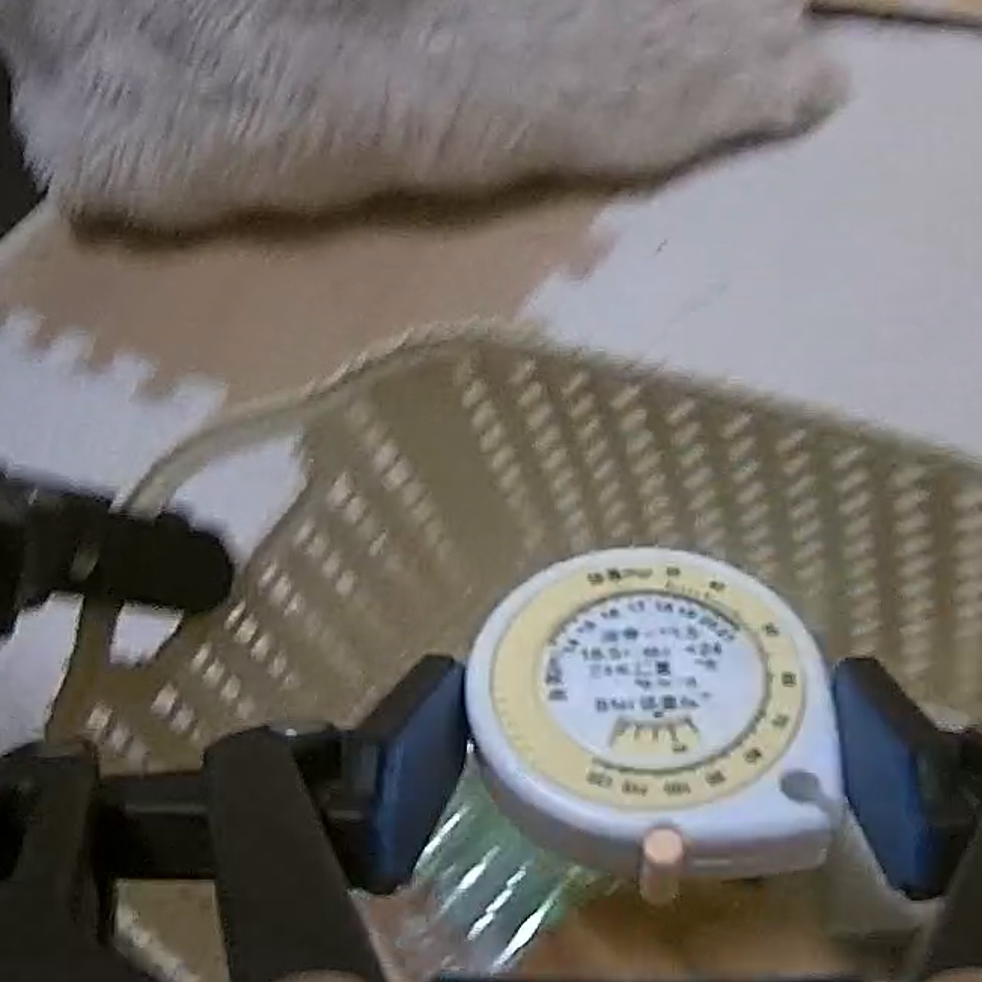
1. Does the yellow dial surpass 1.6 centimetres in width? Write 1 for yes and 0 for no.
1
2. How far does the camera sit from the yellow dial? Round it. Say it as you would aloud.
Fourteen centimetres.
